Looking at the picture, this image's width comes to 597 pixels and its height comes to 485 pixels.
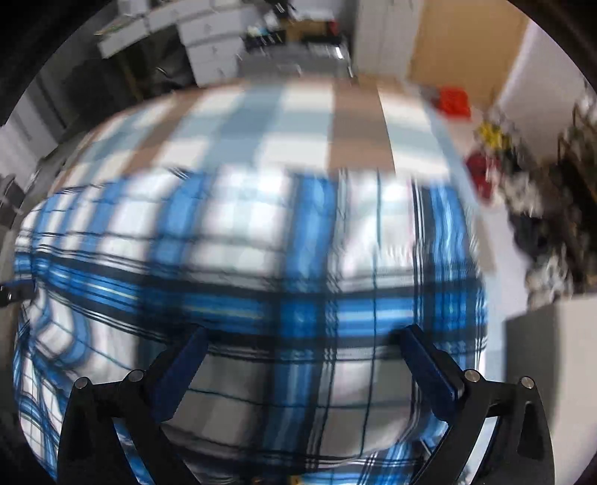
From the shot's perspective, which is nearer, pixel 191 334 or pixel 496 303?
pixel 191 334

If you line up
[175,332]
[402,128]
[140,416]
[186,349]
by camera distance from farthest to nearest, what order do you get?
[402,128], [175,332], [186,349], [140,416]

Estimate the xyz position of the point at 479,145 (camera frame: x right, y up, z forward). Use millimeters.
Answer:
(907, 574, 823)

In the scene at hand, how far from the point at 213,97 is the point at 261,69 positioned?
667 mm

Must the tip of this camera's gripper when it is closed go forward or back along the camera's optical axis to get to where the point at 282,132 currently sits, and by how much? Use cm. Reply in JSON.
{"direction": "forward", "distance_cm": 6.7}

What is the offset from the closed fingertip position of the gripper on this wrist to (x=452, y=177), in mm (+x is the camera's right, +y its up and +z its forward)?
(135, 109, 42)

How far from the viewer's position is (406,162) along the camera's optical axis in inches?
7.00

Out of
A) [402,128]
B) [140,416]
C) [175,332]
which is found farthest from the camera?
[402,128]

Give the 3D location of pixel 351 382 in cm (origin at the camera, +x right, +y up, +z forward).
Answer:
(2.4, -6.2, 10.0)

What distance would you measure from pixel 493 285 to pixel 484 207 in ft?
2.604

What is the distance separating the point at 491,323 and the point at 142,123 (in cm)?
44.4

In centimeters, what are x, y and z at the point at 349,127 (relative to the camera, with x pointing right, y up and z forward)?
(4.5, 12.7, 19.9)

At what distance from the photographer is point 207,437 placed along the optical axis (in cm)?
8.7

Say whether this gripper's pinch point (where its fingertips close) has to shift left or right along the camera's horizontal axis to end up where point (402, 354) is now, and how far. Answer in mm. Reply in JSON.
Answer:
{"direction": "right", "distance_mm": 49}

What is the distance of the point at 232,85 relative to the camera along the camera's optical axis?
25.1cm

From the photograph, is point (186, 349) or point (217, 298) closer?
point (186, 349)

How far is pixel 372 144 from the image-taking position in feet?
0.617

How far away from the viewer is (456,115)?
89.7 cm

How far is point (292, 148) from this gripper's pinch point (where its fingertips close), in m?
0.143

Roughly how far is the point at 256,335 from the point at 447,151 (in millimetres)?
240

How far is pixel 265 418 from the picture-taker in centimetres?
9.4

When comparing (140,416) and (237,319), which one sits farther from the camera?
(237,319)

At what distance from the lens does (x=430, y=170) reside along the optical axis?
0.174 metres

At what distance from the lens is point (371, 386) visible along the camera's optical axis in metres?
0.098

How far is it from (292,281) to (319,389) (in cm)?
5.6

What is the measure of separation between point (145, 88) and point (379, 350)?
173.8cm

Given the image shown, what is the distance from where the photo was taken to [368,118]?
207mm
